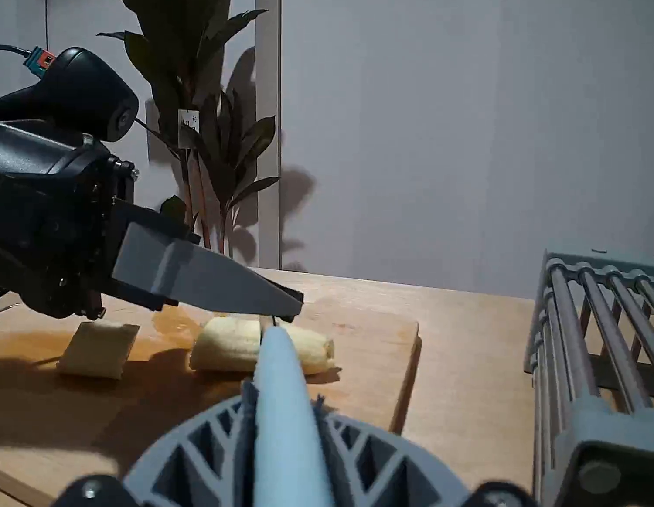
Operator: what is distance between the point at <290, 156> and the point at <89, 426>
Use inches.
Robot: ~62.4 inches
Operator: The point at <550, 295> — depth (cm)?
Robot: ~25.9 centimetres
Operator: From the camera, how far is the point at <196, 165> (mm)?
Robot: ~1504 millimetres
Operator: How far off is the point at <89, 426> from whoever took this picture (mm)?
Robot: ~197 millimetres
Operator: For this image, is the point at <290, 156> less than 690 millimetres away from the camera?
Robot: no
